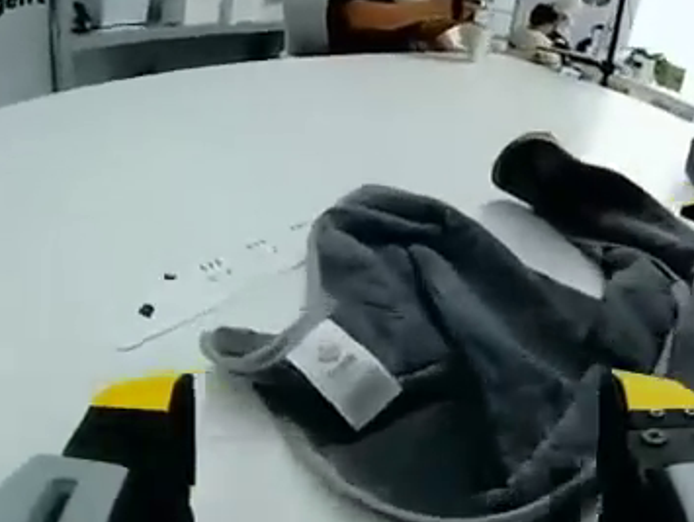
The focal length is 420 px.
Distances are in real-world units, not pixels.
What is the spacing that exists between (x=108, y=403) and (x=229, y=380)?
124 millimetres

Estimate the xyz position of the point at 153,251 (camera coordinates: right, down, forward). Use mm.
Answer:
(-146, -2, 287)

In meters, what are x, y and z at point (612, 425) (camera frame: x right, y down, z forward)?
(0.064, 0.045, 0.083)

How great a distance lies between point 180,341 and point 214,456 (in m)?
0.08

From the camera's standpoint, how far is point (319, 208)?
1.188 ft

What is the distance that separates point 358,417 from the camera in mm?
180

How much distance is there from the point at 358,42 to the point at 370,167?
97.5 centimetres

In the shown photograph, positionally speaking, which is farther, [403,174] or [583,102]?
[583,102]

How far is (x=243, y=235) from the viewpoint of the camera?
12.49 inches

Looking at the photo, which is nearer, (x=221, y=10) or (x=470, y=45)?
(x=470, y=45)

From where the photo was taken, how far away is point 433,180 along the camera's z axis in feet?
1.42

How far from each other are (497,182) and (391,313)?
238mm

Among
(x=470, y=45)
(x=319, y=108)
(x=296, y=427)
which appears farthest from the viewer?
(x=470, y=45)

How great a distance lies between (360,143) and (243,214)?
0.708 ft

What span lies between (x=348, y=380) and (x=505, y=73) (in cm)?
129.4

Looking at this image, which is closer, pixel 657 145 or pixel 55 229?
pixel 55 229

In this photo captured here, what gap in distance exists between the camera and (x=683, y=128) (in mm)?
1028

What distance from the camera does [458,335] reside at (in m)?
0.20

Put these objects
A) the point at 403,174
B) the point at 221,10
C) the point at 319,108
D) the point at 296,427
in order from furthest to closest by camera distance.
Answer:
the point at 221,10 → the point at 319,108 → the point at 403,174 → the point at 296,427

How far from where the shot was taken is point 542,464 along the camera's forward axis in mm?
135

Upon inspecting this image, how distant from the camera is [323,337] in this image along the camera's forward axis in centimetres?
18.2

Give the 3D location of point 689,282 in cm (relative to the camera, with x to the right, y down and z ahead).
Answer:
(22.7, 2.6, 20.8)

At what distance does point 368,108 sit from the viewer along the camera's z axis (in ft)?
2.07
